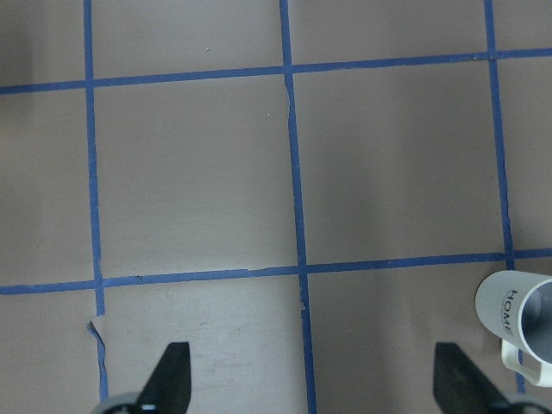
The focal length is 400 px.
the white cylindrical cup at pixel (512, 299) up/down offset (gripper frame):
0.055 m down
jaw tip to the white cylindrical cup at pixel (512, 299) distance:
0.311 m
